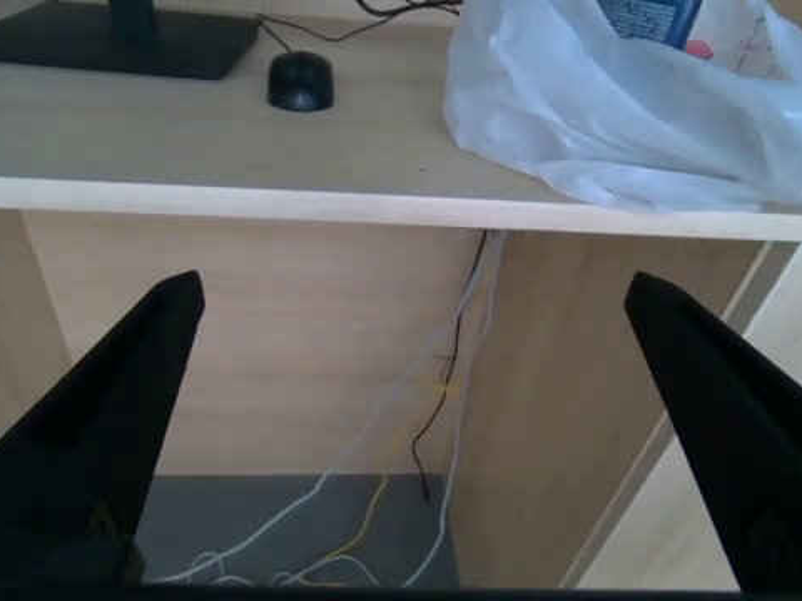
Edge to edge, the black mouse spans 5 cm.
